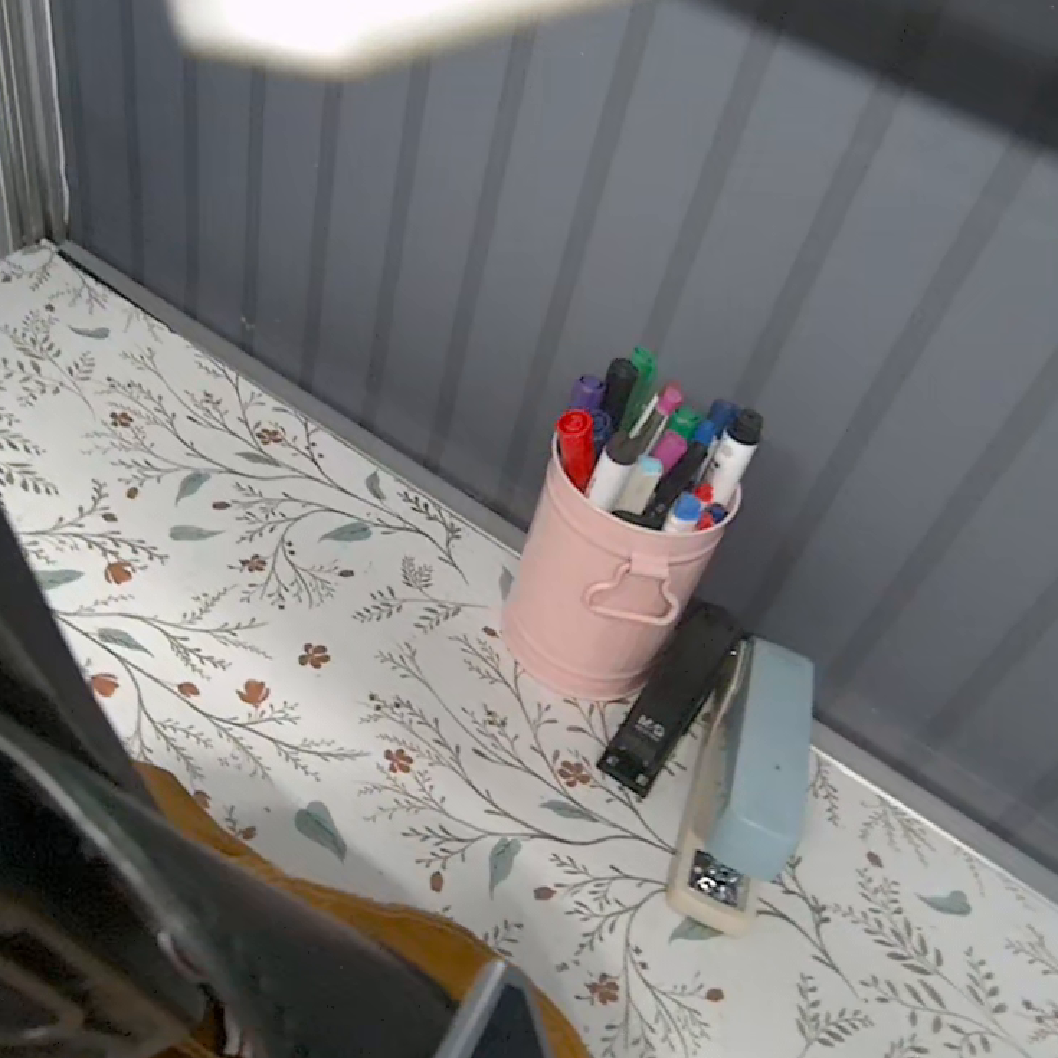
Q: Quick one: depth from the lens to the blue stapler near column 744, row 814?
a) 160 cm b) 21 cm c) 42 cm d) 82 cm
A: c
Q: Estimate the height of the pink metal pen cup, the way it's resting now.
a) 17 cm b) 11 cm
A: b
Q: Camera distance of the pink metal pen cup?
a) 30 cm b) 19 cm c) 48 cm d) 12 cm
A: c
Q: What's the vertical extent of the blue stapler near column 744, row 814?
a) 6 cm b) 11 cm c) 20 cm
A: a
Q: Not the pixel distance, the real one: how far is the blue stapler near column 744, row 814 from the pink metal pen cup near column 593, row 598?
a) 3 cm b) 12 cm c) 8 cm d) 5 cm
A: b
